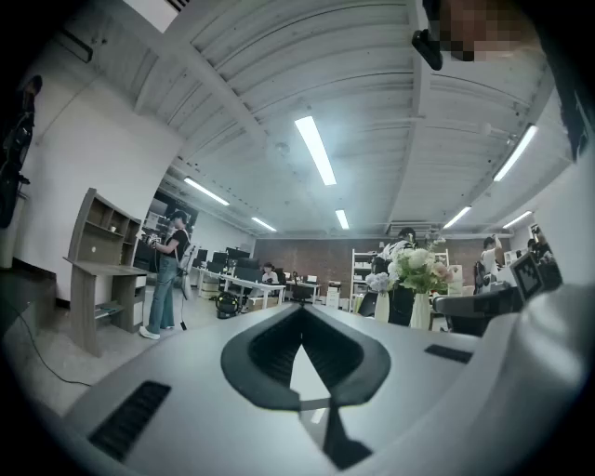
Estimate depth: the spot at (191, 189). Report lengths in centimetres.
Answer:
332.5
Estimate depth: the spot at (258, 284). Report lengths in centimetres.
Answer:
246.5
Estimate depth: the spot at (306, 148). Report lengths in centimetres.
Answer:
205.3
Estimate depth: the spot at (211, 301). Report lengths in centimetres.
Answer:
309.1
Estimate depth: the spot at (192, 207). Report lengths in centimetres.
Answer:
414.3
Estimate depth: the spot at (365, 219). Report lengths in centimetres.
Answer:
426.7
